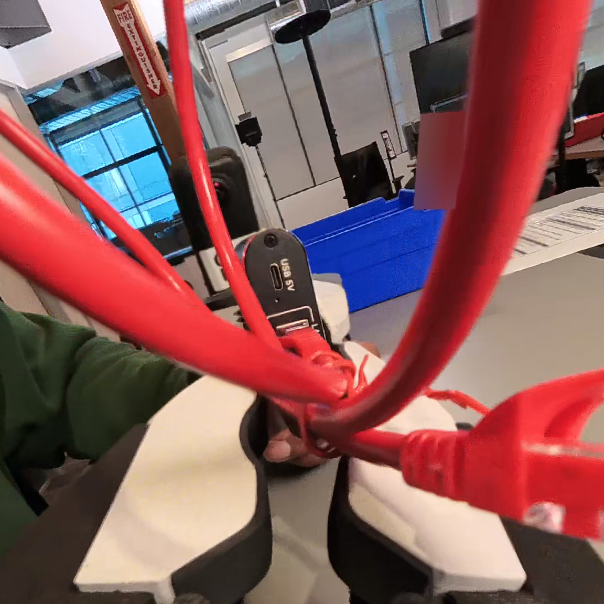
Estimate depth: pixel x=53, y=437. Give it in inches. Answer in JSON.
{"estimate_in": 15.0}
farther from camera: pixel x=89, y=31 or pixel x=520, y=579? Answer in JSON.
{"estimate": "pixel x=89, y=31"}
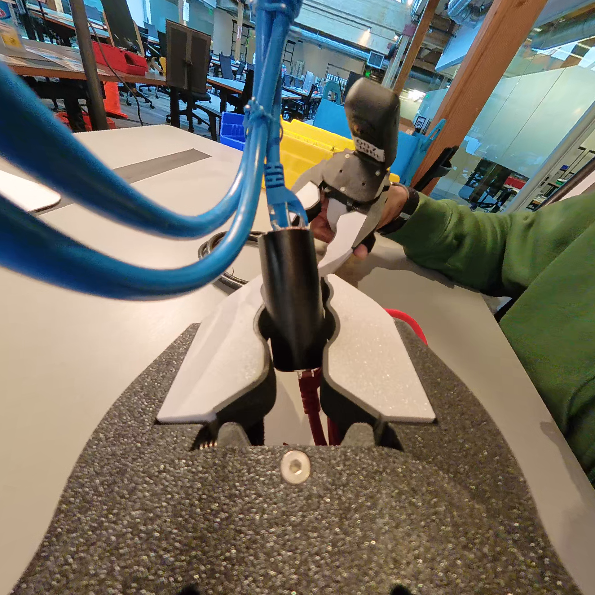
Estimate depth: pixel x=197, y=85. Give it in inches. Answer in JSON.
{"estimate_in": 64.2}
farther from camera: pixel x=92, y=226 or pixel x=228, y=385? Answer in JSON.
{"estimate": "pixel x=92, y=226"}
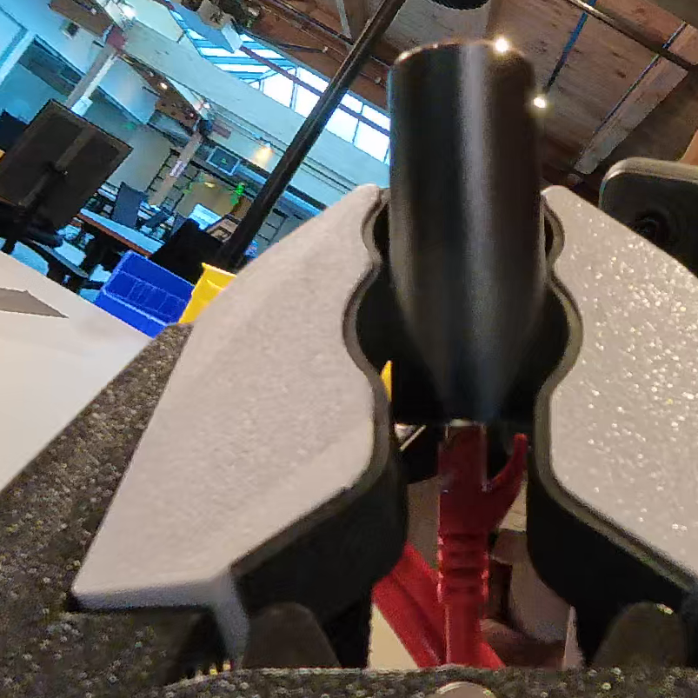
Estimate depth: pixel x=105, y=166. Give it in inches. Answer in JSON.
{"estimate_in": 82.5}
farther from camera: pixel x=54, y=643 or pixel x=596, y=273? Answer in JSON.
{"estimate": "pixel x=596, y=273"}
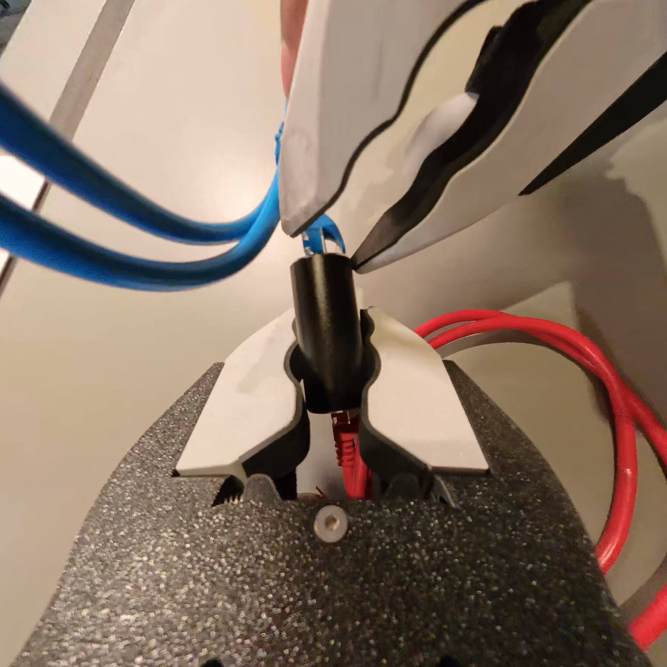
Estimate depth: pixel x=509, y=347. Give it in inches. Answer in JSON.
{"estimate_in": 5.8}
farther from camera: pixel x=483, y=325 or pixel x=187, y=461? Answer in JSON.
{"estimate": "pixel x=483, y=325"}
